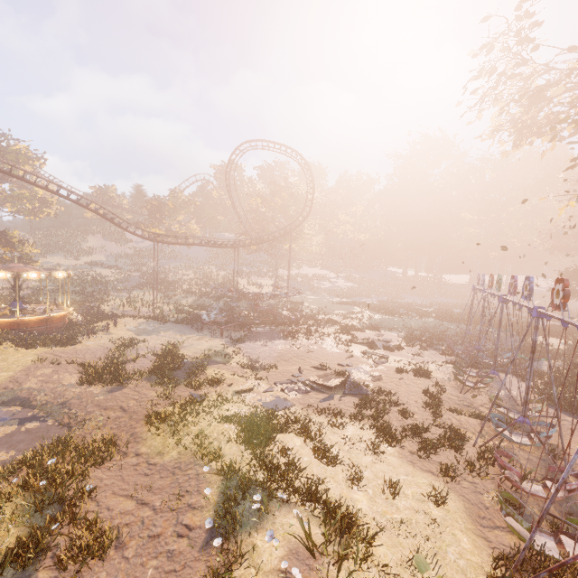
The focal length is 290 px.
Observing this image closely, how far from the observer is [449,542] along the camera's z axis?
7832mm

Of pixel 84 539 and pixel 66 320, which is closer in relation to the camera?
pixel 84 539

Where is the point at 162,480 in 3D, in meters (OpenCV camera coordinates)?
(-4.05, 6.13, 9.23)

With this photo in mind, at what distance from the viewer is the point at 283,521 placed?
7.62m

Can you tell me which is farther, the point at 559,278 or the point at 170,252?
the point at 170,252

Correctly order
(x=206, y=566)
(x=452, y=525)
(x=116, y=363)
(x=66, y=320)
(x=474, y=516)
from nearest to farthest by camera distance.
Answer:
(x=206, y=566), (x=452, y=525), (x=474, y=516), (x=116, y=363), (x=66, y=320)

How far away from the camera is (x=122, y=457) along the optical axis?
10.2 meters

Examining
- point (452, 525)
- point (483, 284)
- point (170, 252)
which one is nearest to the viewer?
point (452, 525)

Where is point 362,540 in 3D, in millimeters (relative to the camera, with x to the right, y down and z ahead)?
(1896, 6480, 7445)

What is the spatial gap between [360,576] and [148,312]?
1343 inches

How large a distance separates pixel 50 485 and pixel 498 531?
13282 millimetres

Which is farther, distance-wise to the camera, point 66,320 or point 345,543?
point 66,320

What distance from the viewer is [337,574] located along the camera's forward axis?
6.37 metres

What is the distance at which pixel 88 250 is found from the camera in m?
59.8

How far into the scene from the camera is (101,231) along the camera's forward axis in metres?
72.1

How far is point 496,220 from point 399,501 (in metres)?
76.8

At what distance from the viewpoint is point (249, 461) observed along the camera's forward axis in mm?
9383

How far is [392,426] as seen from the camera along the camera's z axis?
42.6 ft

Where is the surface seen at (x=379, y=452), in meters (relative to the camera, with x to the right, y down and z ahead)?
(3.61, 6.49, 11.50)

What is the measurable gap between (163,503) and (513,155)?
85353mm

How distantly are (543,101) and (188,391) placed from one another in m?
33.1

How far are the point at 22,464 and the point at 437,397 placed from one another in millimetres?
18649

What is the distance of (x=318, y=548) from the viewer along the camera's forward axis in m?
6.92
